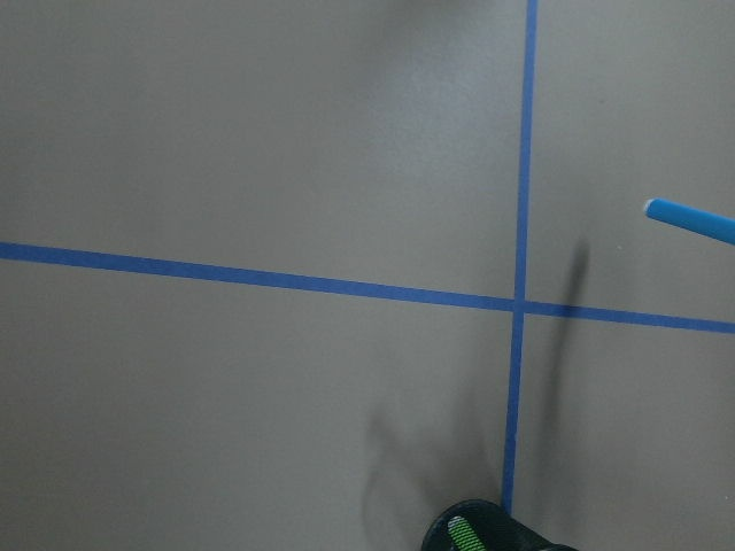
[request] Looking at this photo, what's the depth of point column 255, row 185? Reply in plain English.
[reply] 36.8 cm.
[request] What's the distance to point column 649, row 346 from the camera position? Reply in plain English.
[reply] Roughly 45.9 cm from the viewpoint.
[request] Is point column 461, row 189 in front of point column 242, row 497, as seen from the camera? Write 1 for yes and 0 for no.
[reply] 0
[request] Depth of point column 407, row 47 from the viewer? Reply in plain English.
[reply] Depth: 41.1 cm.
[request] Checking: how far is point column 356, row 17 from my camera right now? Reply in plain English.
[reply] Approximately 40.0 cm.
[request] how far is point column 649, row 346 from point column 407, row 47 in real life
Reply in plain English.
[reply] Around 32.1 cm, point to point.
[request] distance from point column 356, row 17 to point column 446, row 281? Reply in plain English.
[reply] ~21.0 cm
